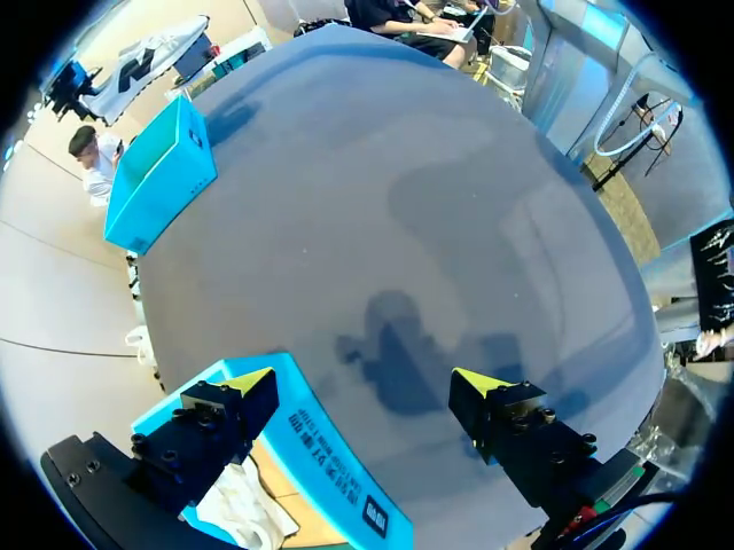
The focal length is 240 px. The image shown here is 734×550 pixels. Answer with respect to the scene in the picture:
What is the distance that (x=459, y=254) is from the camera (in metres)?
0.321

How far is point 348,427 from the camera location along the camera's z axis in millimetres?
292

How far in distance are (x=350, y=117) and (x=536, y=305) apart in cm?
47.3

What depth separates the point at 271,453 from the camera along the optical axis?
0.166 metres

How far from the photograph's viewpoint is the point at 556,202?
312 millimetres

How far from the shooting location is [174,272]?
0.397m

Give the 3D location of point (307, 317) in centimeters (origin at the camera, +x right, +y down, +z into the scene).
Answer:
(-8.1, 5.3, 33.4)

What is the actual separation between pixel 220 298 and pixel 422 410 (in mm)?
364

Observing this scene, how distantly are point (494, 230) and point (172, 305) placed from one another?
1.987 feet

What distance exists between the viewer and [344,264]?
342 millimetres

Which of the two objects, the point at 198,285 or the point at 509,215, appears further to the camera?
the point at 198,285

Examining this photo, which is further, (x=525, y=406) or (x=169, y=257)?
(x=169, y=257)

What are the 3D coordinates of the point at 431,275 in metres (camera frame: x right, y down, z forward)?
(0.090, -0.006, 0.321)

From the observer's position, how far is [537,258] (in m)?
0.301

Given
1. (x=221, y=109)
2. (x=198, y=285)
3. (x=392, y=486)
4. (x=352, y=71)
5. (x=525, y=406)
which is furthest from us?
(x=221, y=109)

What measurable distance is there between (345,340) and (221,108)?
773 mm

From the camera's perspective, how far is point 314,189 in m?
0.378

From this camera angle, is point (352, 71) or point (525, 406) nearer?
point (525, 406)

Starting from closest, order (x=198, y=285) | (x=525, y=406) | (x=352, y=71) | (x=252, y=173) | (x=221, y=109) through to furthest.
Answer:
(x=525, y=406) < (x=198, y=285) < (x=252, y=173) < (x=352, y=71) < (x=221, y=109)

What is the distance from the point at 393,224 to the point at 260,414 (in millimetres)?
305

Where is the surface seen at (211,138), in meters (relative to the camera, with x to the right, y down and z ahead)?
(-0.418, -0.387, 0.477)

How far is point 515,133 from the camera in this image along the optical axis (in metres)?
0.349

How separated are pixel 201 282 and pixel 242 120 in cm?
42.6
